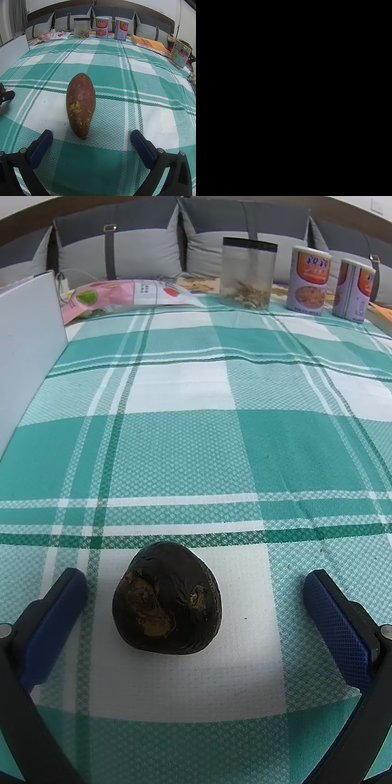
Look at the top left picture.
**How far from the camera would you say the green-and-white checked cloth at x=119, y=78 is?**
About 18 centimeters from the camera.

**What's the range from the camera to the orange book at x=150, y=43?**
It's about 38 centimeters away.

**How much further from the camera does the surface at x=160, y=47 appear to be than the surface at x=93, y=102?**
That's about 26 centimeters.

**What's the camera depth reading for the surface at x=51, y=44?**
Roughly 36 centimeters from the viewpoint.

**In the actual world, the surface at x=160, y=47 is how far from the green-and-white checked cloth at x=119, y=78?**
Looks like 43 centimeters.

**How distant is the sweet potato at x=81, y=103 from the orange book at x=150, y=43?**
roughly 50 centimeters

